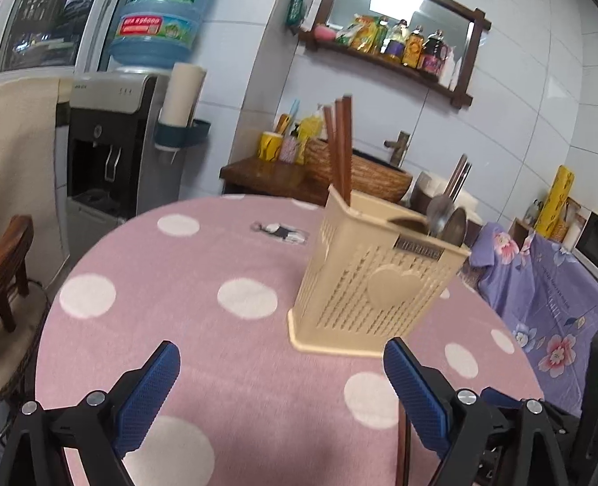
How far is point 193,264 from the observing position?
0.334 meters

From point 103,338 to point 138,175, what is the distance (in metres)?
0.574

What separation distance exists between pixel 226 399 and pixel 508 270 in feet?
2.972

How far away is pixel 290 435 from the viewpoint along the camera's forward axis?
0.584 feet

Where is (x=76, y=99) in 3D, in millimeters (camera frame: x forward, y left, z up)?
(500, 622, 436)

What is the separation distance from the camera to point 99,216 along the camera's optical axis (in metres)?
0.650

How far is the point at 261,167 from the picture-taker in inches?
35.33

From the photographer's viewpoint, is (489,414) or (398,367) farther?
(398,367)

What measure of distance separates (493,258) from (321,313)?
0.742 metres

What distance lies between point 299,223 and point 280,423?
0.411 meters

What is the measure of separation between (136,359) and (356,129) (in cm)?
114.9

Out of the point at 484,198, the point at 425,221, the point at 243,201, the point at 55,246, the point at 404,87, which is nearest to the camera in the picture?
the point at 425,221

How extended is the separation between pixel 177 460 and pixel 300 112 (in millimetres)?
1211

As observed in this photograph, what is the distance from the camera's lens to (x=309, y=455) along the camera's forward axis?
166mm

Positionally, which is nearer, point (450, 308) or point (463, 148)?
point (450, 308)

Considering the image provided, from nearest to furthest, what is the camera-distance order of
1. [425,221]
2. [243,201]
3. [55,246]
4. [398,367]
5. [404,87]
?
[398,367] < [425,221] < [243,201] < [55,246] < [404,87]

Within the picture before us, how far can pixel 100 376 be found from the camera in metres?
0.160

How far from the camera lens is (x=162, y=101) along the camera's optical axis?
57.9cm

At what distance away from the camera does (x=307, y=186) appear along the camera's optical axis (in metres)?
0.837

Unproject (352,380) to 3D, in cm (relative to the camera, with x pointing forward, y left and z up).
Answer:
(24.8, -5.6, -13.9)

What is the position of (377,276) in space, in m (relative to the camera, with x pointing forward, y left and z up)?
(0.225, -0.068, -0.028)

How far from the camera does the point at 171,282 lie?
292 millimetres
